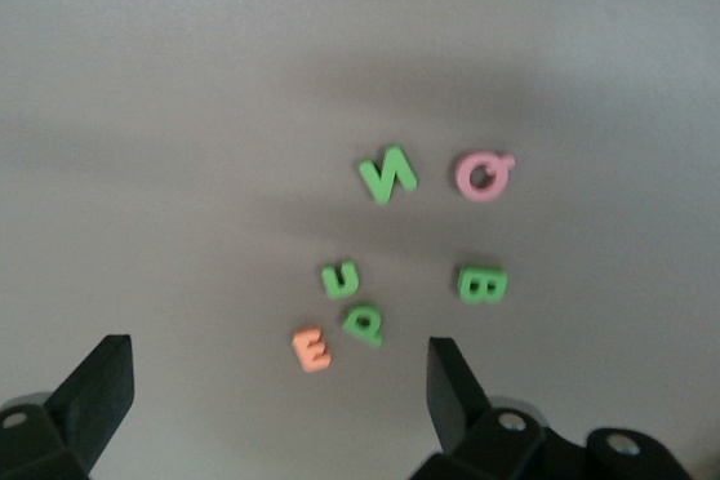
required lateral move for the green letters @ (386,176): right
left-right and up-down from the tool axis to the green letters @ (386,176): 6.0 centimetres right / 4.7 centimetres up
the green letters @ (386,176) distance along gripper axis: 17.5 centimetres
